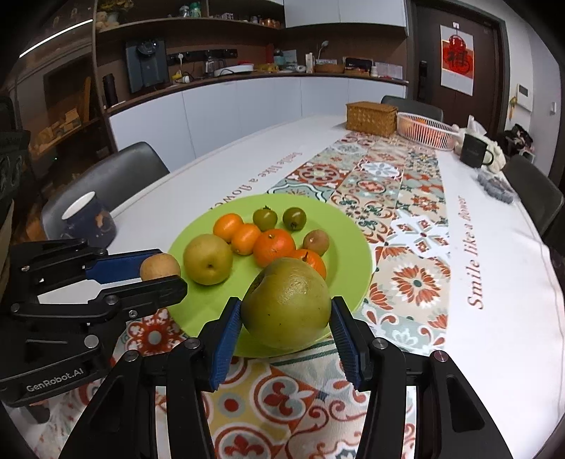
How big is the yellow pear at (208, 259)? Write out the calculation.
True span: about 4.9 cm
Endpoints: (208, 233), (208, 286)
Apparent span = 286 - 233 = 53 px
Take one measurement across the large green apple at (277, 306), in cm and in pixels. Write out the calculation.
True span: about 4.6 cm
Endpoints: (241, 316), (329, 293)
Apparent span = sqrt((329 - 241)^2 + (316 - 293)^2) = 91 px
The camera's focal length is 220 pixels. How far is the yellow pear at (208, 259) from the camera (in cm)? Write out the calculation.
Depth = focal length * true span / apparent span = 220 * 4.9 / 53 = 20.3 cm
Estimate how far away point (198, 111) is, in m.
0.923
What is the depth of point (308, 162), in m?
0.437
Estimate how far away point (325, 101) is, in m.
1.541
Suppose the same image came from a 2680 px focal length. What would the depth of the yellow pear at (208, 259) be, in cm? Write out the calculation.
Depth = focal length * true span / apparent span = 2680 * 4.9 / 53 = 247.8 cm
